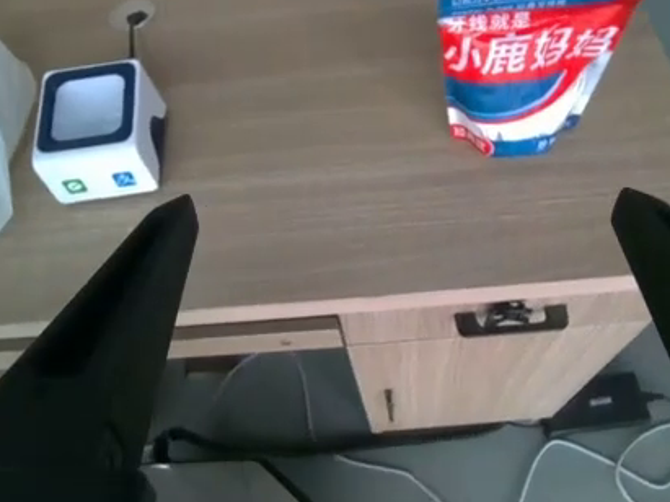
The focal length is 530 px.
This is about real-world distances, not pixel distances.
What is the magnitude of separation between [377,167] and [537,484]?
815 mm

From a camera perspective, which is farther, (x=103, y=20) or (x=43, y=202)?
(x=103, y=20)

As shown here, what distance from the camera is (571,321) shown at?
1.766 ft

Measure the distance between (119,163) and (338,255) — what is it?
208 millimetres

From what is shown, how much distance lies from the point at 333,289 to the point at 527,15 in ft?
0.85

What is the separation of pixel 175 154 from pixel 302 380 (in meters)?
0.71

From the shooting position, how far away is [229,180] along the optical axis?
51.1cm

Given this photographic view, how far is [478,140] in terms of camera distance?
1.585ft

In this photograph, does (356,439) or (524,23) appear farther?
(356,439)

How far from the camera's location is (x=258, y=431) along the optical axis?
109.2 cm

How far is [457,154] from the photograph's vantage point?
0.50 meters

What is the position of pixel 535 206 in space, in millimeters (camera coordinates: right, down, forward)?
(177, -40, 462)

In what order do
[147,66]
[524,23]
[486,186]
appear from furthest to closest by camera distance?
1. [147,66]
2. [486,186]
3. [524,23]

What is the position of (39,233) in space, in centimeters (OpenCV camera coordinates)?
(-26.9, -1.6, 50.2)

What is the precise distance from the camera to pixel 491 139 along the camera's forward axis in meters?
0.47

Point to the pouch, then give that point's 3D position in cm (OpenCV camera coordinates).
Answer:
(533, 52), at (15.7, -15.7, 41.1)

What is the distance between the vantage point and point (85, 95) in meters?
0.49

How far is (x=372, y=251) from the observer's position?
0.46m
